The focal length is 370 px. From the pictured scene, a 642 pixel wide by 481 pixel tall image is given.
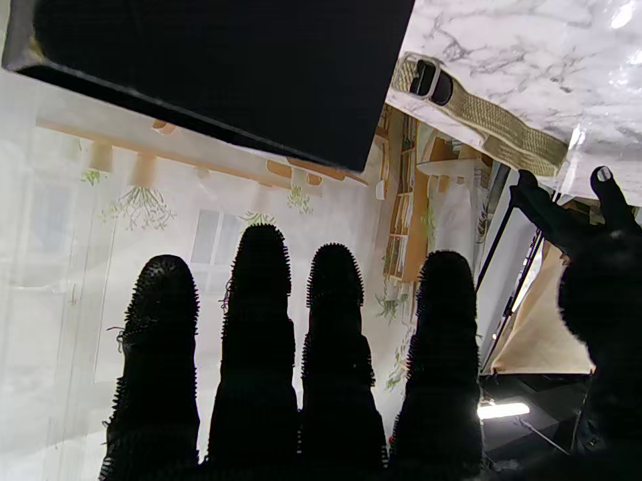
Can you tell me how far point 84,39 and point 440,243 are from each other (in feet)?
4.141

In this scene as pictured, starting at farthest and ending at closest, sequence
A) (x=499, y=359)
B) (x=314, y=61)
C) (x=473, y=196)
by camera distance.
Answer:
(x=499, y=359) > (x=473, y=196) > (x=314, y=61)

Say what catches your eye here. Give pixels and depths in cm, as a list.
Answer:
- box (208,67): 13.0 cm
- buckle (424,77): 38.7 cm

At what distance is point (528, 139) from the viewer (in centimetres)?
48.8

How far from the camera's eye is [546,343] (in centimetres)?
255.5

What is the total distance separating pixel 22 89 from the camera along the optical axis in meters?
0.452

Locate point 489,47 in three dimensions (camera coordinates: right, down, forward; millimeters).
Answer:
(149, -171, 322)

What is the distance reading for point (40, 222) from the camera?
0.480 m

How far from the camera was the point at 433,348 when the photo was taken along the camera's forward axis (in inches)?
4.25

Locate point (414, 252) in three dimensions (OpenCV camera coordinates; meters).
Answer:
(0.288, 0.038, 1.117)

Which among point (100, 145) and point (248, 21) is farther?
point (100, 145)

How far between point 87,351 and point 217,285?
0.215 meters

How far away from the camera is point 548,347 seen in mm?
2579

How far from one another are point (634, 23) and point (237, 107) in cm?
26.8

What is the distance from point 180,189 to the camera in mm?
589

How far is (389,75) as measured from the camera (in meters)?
0.187

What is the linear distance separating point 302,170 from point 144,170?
0.302 m

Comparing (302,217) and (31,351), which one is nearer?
(31,351)
